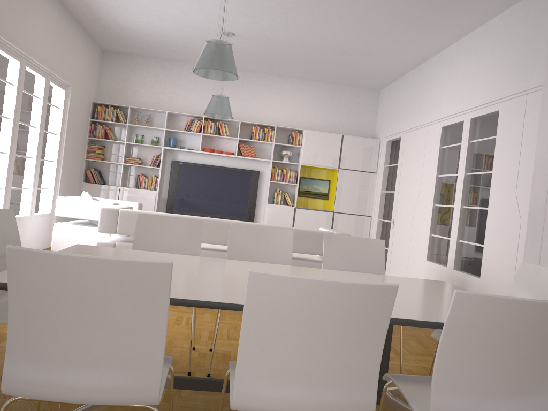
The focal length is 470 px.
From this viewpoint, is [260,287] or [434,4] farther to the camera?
[434,4]

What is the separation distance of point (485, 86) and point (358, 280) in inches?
148

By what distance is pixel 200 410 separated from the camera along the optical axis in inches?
97.8

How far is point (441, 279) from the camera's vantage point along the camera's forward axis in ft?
19.7

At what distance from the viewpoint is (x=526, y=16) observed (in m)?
4.85

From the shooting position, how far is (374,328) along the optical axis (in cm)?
152

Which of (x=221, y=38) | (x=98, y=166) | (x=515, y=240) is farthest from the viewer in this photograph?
(x=98, y=166)

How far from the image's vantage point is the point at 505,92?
5072mm

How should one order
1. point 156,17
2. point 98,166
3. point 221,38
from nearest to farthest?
point 156,17
point 221,38
point 98,166

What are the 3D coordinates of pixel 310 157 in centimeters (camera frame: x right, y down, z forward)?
(69, -71, 889)

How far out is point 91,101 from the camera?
847cm

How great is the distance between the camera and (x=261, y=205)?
29.9 feet

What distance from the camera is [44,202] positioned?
22.8 feet

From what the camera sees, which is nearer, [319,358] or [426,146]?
[319,358]

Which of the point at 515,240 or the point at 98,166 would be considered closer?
the point at 515,240

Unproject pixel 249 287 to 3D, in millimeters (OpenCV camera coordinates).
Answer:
(-74, 280, 1450)

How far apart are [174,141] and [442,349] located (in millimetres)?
7683

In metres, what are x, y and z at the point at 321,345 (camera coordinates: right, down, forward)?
(0.15, 0.48, 1.50)

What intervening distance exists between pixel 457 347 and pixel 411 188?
5.96 metres

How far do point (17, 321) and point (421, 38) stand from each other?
6201 millimetres

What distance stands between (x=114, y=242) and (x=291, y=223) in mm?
4422

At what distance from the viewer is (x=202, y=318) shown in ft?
14.0

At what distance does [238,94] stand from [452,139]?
4349mm
